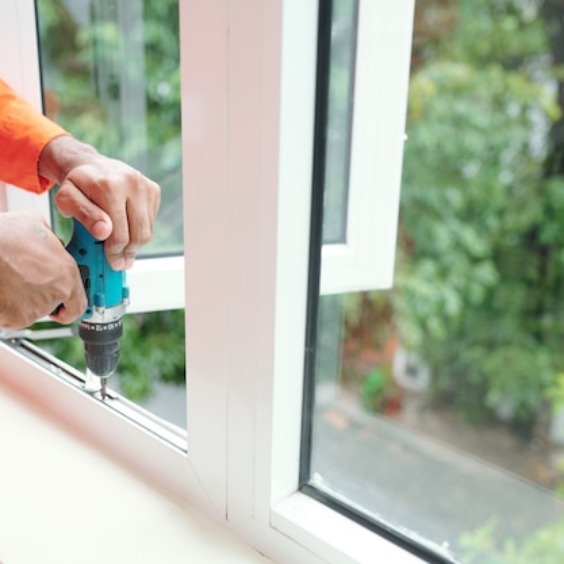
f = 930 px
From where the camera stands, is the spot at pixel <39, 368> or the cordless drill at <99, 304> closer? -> The cordless drill at <99, 304>.
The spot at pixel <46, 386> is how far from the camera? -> Approx. 120.6 cm.
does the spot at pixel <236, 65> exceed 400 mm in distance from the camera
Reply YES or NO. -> YES.
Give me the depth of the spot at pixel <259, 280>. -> Approx. 87.0 cm.
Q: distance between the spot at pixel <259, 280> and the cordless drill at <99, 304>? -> Approx. 17.5 cm.
